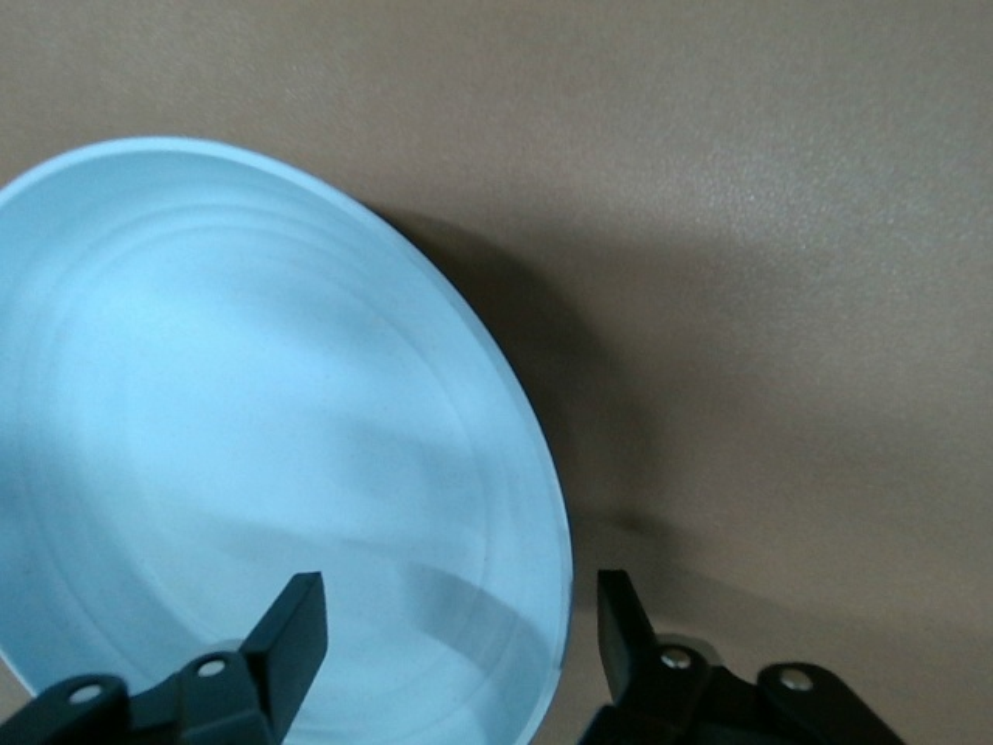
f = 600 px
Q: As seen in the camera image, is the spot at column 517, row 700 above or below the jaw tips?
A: Below
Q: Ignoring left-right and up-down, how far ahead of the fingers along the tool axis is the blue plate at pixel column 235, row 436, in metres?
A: Approximately 0.024 metres
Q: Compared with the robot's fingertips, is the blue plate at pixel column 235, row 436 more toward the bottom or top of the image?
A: Top
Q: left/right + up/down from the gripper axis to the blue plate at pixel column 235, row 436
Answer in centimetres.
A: Left: 7.0 centimetres / up: 3.8 centimetres
